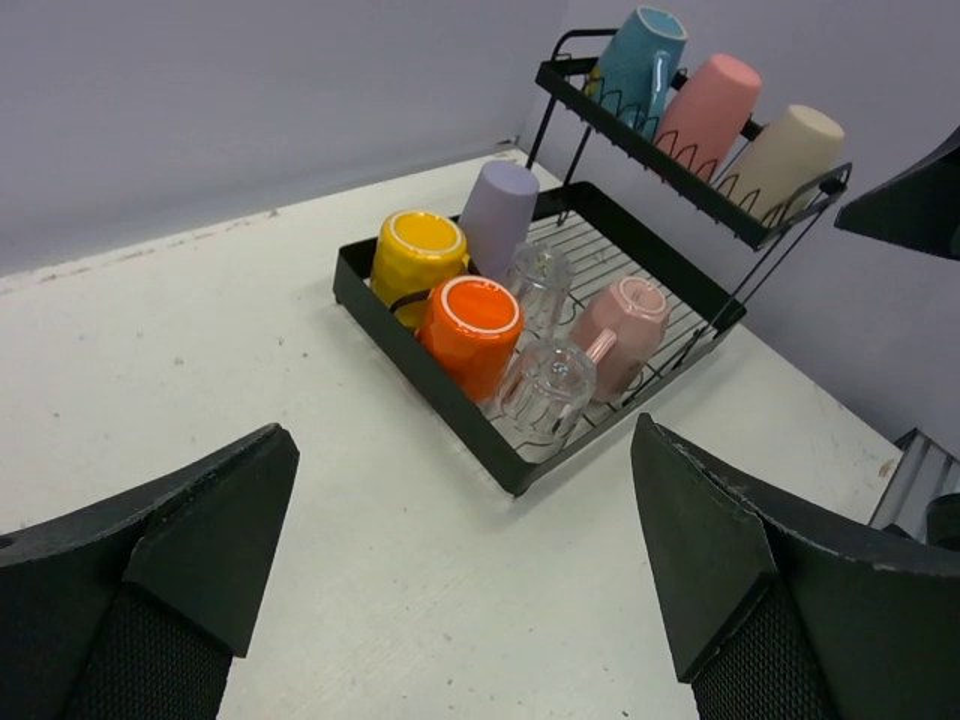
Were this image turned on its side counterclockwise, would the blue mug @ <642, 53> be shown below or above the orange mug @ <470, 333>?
above

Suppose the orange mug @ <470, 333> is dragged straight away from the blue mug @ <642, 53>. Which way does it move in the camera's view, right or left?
left

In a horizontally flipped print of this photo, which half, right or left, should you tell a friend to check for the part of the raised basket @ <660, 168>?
left

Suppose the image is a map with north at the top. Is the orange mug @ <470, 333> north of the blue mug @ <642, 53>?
no

